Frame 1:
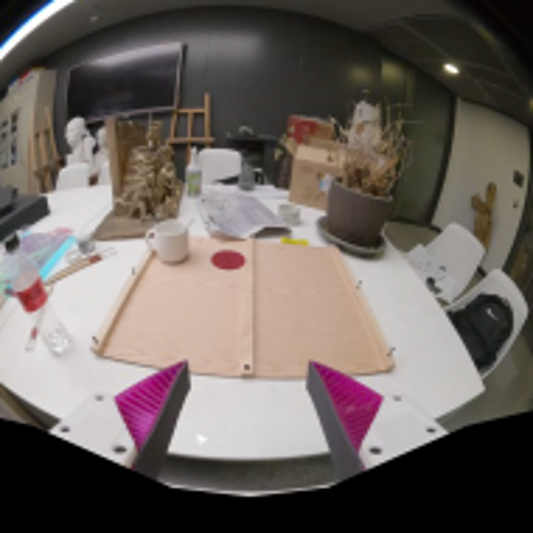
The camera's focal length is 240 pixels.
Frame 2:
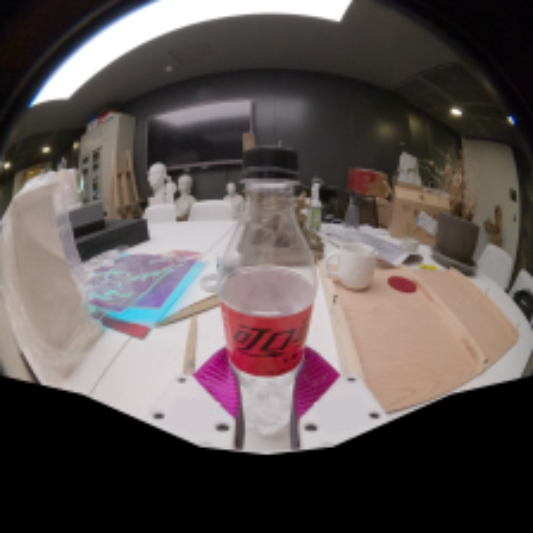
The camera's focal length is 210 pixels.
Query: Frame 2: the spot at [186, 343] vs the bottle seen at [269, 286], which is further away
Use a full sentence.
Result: Ranking the spot at [186, 343] and the bottle seen at [269, 286] by depth, the farther comes out as the spot at [186, 343].
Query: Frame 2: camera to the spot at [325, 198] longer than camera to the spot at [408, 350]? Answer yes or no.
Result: Yes
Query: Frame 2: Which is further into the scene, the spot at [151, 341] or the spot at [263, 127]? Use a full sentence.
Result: Depth comparison of the spot at [151, 341] and the spot at [263, 127]: the farther is the spot at [263, 127].
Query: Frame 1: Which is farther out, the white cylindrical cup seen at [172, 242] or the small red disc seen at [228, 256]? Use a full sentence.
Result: Comparing the small red disc seen at [228, 256] and the white cylindrical cup seen at [172, 242], the more distant object is the small red disc.
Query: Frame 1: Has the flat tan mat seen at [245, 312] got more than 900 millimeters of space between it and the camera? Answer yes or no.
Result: No
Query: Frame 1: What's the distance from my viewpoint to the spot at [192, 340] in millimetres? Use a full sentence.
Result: Relative to the camera, the spot at [192, 340] sits at a depth of 414 millimeters.
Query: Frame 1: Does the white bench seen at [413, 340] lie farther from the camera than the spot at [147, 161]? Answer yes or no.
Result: No
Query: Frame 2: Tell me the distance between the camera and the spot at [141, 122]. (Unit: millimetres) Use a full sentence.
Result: The spot at [141, 122] has a depth from the camera of 2019 millimeters.
